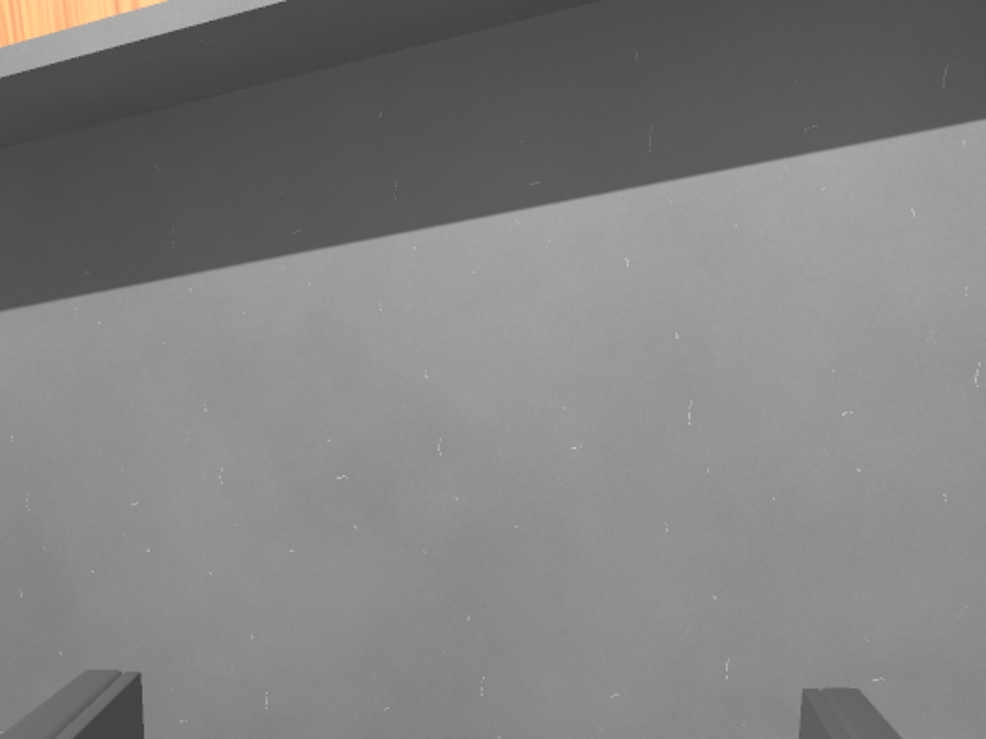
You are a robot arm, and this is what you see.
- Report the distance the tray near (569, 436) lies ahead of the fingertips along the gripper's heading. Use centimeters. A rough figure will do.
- 6 cm.
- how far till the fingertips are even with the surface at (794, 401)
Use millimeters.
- I'd say 48 mm.
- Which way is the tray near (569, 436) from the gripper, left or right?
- right
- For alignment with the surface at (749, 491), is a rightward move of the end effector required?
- yes
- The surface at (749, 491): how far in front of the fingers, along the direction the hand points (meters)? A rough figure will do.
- 0.05 m more.
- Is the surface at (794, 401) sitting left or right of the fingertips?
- Right for the surface at (794, 401).
